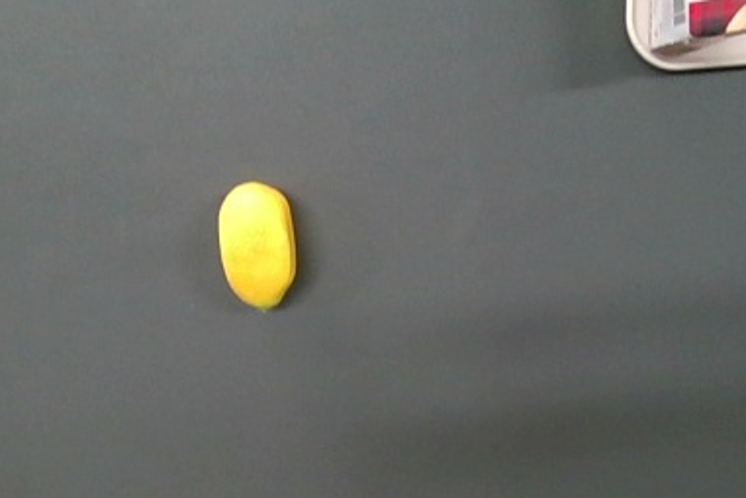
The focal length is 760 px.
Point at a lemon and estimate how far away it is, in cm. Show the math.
Location: (259, 242)
Endpoints: (258, 183), (258, 308)
Size in pixels = 308 − 183 = 125 px
Physical size ≈ 8.5 cm
Distance = focal length × physical size ÷ size in pixels = 760 × 8.5 ÷ 125 = 51.7 cm
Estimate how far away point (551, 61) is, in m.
0.51
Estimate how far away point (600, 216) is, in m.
0.54
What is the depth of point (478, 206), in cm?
53.7
